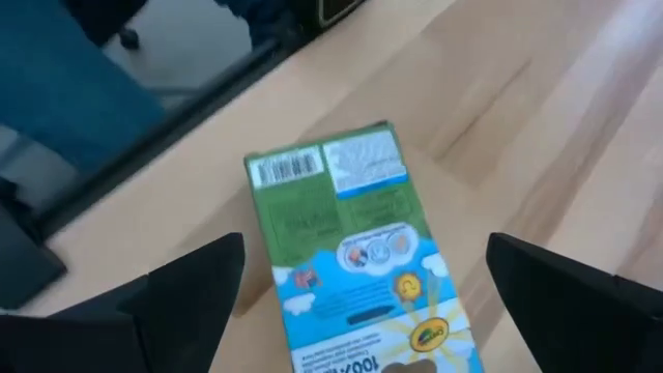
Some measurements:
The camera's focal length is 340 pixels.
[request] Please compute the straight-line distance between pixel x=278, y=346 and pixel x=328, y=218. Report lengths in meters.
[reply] ~0.06 meters
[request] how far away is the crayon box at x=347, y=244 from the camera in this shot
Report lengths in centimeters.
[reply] ~14 centimeters
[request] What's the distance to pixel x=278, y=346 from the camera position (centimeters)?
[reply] ~15 centimeters
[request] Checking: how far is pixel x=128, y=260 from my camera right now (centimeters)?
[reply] ~16 centimeters
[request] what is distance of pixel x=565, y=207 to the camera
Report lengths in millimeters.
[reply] ~191 millimeters
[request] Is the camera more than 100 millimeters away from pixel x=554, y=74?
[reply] yes
